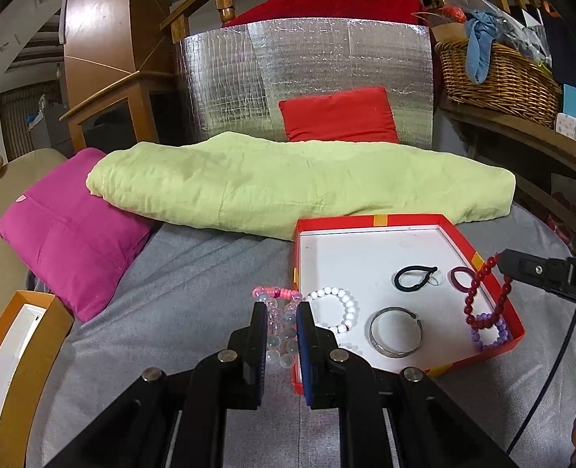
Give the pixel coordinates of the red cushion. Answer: (337, 115)
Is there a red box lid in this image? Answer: yes
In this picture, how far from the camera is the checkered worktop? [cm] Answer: I don't see the checkered worktop anywhere in the frame.
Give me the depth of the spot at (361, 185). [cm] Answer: Around 40 cm.
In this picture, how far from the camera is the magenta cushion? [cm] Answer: The depth is 31 cm.
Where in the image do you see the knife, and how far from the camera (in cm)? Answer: I don't see any knife in this image.
